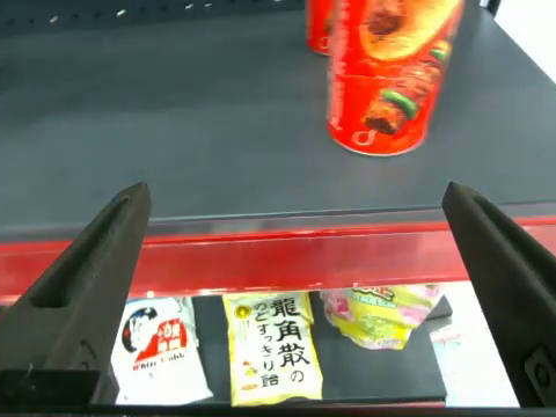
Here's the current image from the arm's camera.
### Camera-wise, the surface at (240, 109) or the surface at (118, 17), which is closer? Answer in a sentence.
I'd say the surface at (240, 109).

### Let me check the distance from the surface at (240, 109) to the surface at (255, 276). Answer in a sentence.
I'd say 14.4 centimetres.

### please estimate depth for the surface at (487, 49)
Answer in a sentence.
The depth is 34.7 centimetres.

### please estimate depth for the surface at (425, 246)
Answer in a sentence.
It's about 24.5 centimetres away.

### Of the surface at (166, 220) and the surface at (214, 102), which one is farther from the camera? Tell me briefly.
The surface at (214, 102), I'd say.

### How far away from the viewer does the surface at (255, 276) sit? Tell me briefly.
25.3 centimetres, roughly.

